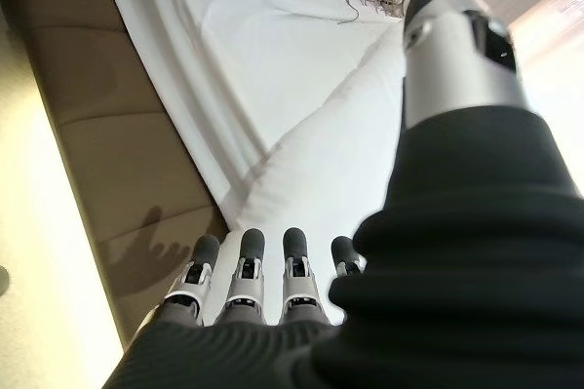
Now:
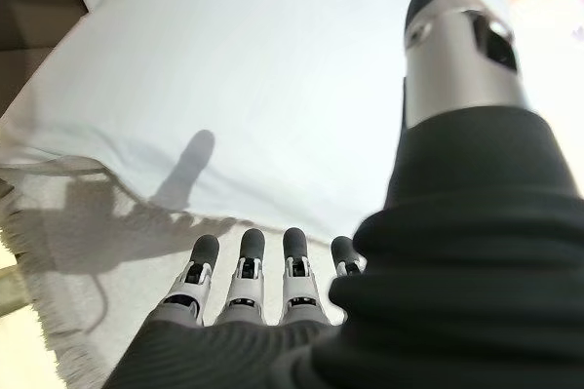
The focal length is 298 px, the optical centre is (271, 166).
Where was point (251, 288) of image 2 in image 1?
on the gripper
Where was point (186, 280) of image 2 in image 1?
on the gripper
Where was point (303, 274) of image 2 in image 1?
on the gripper
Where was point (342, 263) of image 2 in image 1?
on the gripper
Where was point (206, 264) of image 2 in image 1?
on the gripper
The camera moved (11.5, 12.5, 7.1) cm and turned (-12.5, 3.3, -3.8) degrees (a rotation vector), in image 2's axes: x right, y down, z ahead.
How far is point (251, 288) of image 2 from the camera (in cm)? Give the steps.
Match in image 1: it moves with the camera, so can't triangulate
Depth ≈ 11.2 cm
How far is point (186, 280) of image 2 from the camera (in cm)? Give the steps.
Match in image 1: it moves with the camera, so can't triangulate
Depth ≈ 11.5 cm
